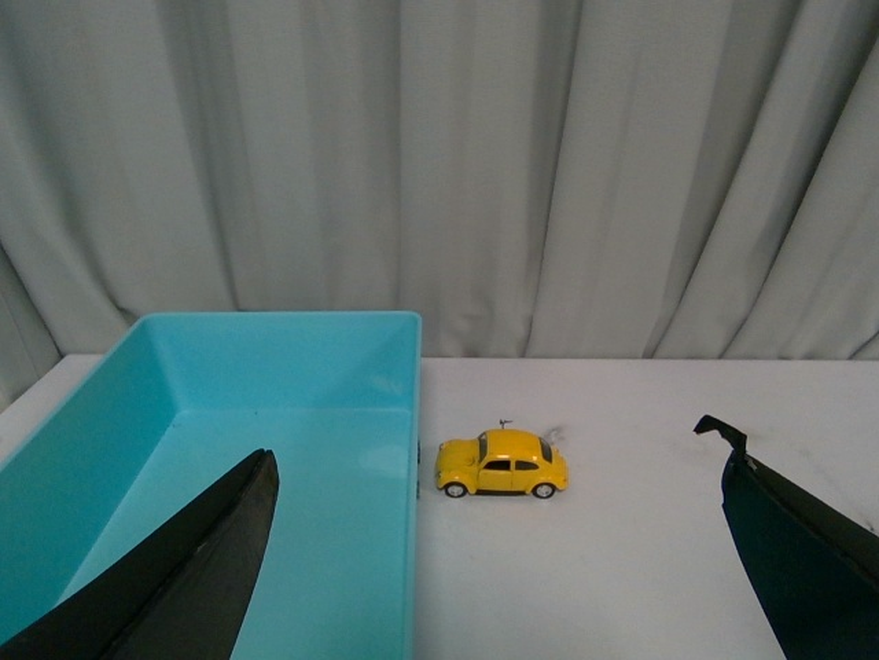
(1) Does this frame include the turquoise box? Yes or no?
Solution: Yes
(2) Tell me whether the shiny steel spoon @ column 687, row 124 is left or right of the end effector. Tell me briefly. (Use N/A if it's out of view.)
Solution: N/A
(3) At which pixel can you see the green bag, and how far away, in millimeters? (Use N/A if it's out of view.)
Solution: N/A
